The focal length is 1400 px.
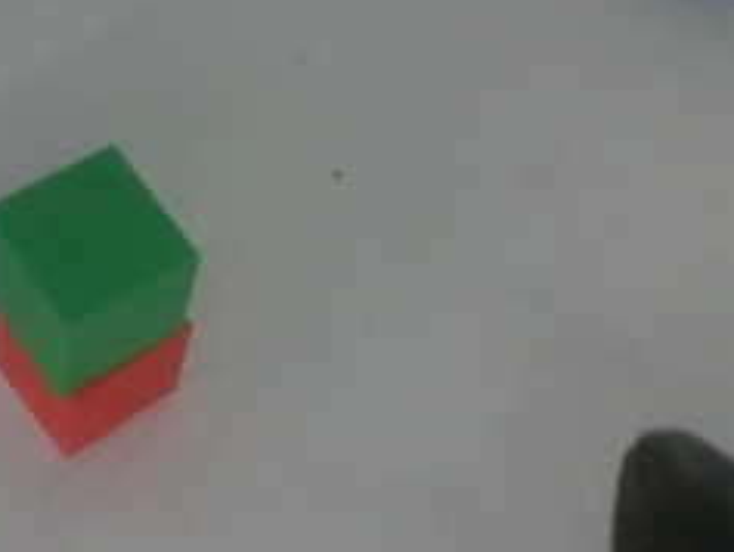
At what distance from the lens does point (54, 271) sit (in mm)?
424

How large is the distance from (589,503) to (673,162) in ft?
0.579

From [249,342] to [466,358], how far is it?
0.087 m

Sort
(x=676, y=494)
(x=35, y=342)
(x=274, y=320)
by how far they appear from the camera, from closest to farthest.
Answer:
(x=676, y=494)
(x=35, y=342)
(x=274, y=320)

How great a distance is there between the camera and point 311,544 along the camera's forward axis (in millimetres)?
508

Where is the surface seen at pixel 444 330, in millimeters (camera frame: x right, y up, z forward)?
(31, -22, 578)

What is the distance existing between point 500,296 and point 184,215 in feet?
0.439

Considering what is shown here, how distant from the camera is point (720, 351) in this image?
1.930 feet

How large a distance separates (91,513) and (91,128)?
0.592 feet

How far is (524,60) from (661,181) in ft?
0.288

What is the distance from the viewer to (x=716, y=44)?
0.689 m

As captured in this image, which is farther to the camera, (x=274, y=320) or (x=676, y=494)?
(x=274, y=320)

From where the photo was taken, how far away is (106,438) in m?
0.511

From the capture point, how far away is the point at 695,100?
0.666 meters

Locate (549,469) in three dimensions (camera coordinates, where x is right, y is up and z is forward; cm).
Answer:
(6.7, -7.2, 54.6)

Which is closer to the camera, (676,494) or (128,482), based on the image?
(676,494)

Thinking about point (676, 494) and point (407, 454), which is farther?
point (407, 454)

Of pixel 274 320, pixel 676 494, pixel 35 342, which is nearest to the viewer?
pixel 676 494

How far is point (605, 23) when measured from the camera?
0.691 meters

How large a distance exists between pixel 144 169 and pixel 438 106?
14.2 centimetres

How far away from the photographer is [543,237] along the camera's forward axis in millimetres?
611

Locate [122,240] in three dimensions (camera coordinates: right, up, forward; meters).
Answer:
(-0.076, 0.011, 0.436)

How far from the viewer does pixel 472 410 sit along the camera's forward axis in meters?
0.554
